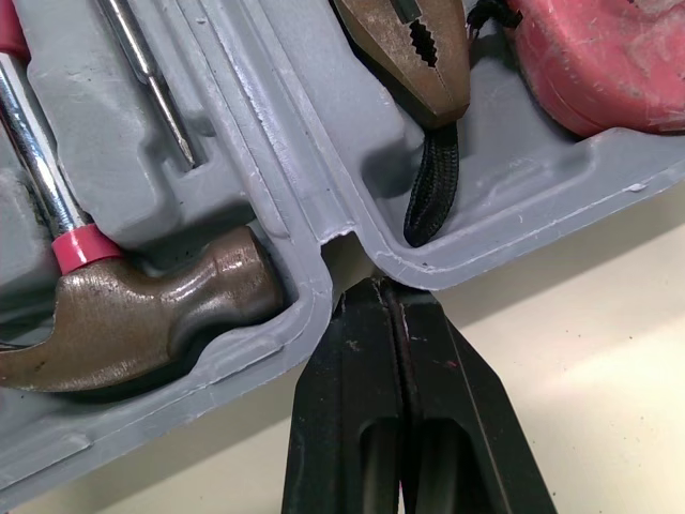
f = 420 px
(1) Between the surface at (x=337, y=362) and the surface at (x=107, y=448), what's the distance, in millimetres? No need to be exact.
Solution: Around 54 millimeters
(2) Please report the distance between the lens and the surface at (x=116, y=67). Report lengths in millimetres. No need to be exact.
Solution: Around 88 millimeters
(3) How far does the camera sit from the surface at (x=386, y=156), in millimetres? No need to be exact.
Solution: Around 91 millimeters
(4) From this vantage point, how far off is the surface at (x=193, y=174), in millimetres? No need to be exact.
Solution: Around 91 millimeters
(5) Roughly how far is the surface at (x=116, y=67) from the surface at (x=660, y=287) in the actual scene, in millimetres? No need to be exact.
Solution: Around 147 millimeters
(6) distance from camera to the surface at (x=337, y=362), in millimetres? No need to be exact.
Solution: Around 68 millimeters
